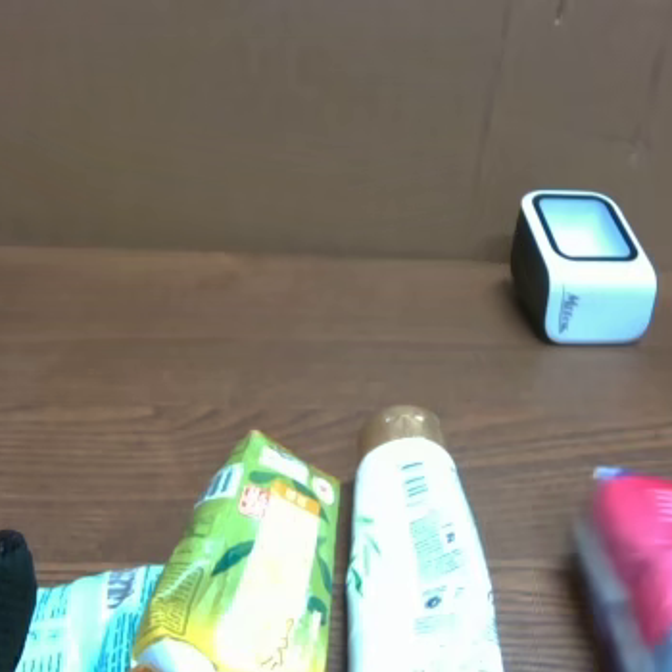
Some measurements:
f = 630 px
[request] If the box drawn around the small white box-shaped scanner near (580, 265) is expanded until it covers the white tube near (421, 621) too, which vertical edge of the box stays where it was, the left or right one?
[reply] right
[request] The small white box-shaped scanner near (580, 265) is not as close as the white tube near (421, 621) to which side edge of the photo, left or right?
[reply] left
